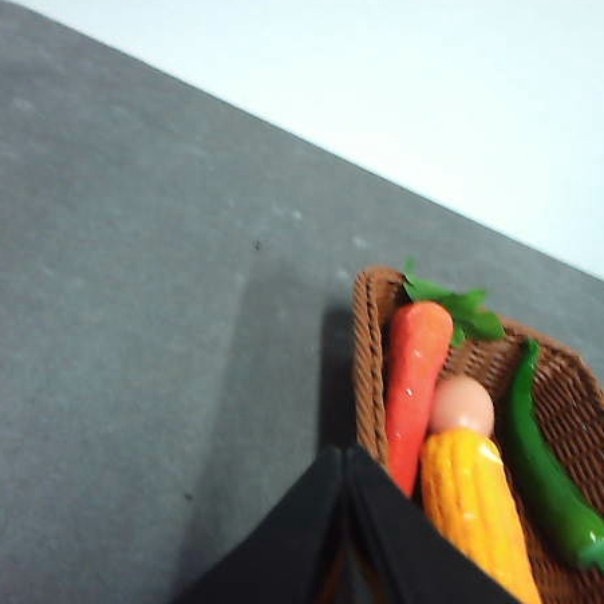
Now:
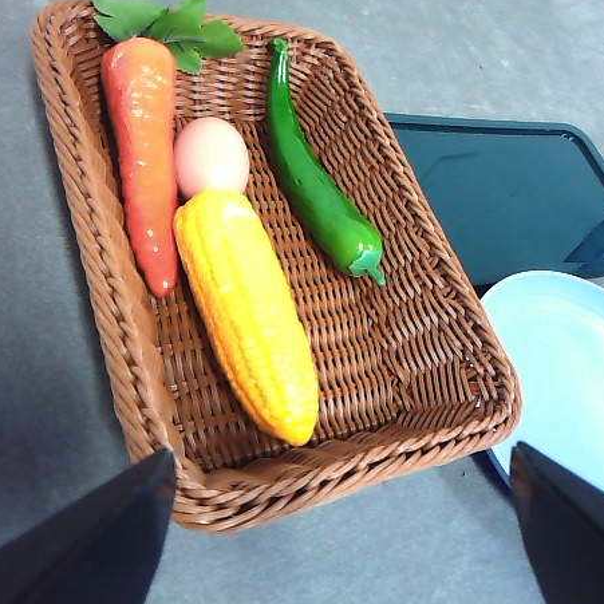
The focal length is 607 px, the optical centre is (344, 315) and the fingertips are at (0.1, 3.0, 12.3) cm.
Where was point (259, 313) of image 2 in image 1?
[499, 551]
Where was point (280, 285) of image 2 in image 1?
[519, 535]
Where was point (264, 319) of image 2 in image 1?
[503, 560]
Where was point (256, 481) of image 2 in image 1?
out of view
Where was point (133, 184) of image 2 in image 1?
[398, 405]
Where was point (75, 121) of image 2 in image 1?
[377, 340]
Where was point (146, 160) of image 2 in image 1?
[413, 390]
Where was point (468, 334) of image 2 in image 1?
out of view
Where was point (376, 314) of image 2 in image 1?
out of view
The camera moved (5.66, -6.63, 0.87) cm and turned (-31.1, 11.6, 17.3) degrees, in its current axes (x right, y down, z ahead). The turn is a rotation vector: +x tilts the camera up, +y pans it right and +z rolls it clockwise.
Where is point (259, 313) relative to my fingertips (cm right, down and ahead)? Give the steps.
Same point in image 1: (499, 551)
Lens distortion: small
Without the rotation = (499, 551) rotated by (31.1, -11.6, -17.3) degrees = (378, 177)
Disparity in y = 177 - 313 = -136 px
Pixels from centre = 177 - 315 = -138 px
Depth = (focal length · move down - pixels from centre · move ahead) / disparity = (607 · (-6.63) - (-138) · 0.87) / (-136) = (-4024.41 - (-120.06)) / (-136) = -3904.35 / (-136) = 28.7 cm
Right of the camera = (x - centre x) · depth / focal length = (259 - 344) · 28.7 / 607 = -4.0 cm
Down from the camera = (y - centre y) · depth / focal length = (313 - 315) · 28.7 / 607 = -0.1 cm
From the fingertips = (right, down, depth) - fingertips = (-4.0, -0.1, 28.7) - (0.1, 3.0, 12.3) = (-4.1, -3.1, 16.4) cm
Between the fingers? no
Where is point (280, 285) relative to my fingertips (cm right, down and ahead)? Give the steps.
Same point in image 1: (519, 535)
Lens distortion: small
Without the rotation = (519, 535) rotated by (31.1, -11.6, -17.3) degrees = (393, 157)
Disparity in y = 157 - 285 = -128 px
Pixels from centre = 157 - 315 = -158 px
Depth = (focal length · move down - pixels from centre · move ahead) / disparity = (607 · (-6.63) - (-158) · 0.87) / (-128) = (-4024.41 - (-137.46)) / (-128) = -3886.95 / (-128) = 30.4 cm
Right of the camera = (x - centre x) · depth / focal length = (280 - 344) · 30.4 / 607 = -3.2 cm
Down from the camera = (y - centre y) · depth / focal length = (285 - 315) · 30.4 / 607 = -1.5 cm
From the fingertips = (right, down, depth) - fingertips = (-3.2, -1.5, 30.4) - (0.1, 3.0, 12.3) = (-3.3, -4.5, 18.1) cm
Between the fingers? no
